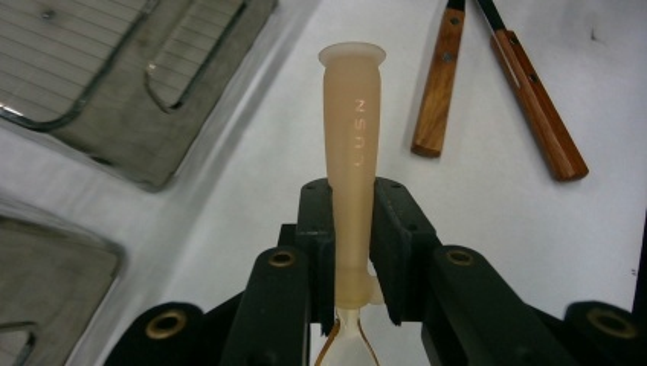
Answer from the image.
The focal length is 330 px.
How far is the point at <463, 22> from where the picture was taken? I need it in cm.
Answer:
approx. 20.2 cm
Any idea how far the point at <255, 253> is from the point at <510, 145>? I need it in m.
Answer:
approx. 0.154 m
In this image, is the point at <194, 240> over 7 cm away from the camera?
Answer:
yes
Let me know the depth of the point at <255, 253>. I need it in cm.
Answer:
approx. 16.9 cm
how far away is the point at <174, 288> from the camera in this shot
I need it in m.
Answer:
approx. 0.163 m
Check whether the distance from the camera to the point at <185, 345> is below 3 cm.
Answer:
no
